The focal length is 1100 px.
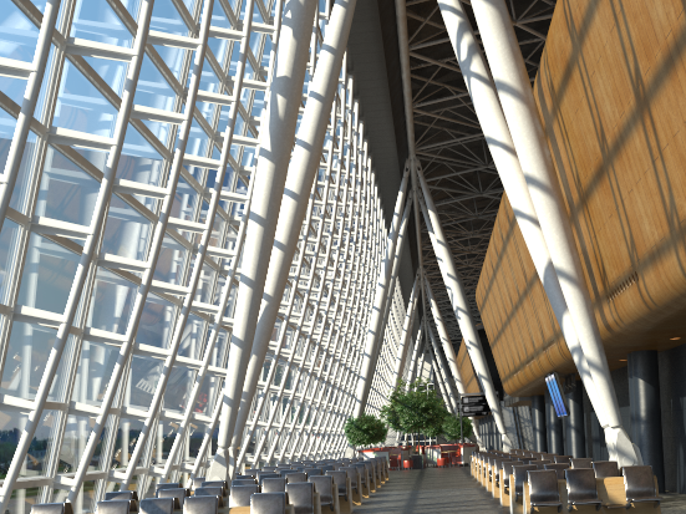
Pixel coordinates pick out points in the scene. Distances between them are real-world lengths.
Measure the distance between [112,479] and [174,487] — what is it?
1.10 m

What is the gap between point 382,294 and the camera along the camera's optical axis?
5231 centimetres

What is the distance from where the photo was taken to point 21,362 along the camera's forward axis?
1419 cm

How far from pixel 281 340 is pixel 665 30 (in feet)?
61.2

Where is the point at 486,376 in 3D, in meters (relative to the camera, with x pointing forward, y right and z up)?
(52.19, 6.83, -5.68)

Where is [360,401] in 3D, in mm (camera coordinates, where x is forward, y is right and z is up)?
(52725, 847, -6954)

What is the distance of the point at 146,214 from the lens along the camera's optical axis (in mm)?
18360

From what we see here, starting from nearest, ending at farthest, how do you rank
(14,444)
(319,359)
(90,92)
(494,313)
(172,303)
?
(14,444), (90,92), (172,303), (494,313), (319,359)

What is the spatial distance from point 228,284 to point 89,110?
6.84 metres

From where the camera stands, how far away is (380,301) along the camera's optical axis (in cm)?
5233

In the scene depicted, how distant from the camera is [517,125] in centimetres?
1975

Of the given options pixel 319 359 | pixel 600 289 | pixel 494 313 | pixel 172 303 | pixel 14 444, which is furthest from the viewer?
pixel 319 359

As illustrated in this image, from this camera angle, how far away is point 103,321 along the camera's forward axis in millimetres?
17269

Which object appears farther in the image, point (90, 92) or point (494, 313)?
point (494, 313)

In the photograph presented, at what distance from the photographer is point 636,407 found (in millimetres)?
23183

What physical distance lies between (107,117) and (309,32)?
5189mm

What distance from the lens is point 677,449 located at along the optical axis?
22.6 meters

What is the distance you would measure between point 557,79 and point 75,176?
7.94 meters

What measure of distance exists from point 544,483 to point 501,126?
9641mm

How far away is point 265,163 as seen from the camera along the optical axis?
20074 millimetres

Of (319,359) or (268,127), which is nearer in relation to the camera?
(268,127)

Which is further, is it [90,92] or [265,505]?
[90,92]

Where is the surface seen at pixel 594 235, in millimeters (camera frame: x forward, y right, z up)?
(18900, 4252, 335)
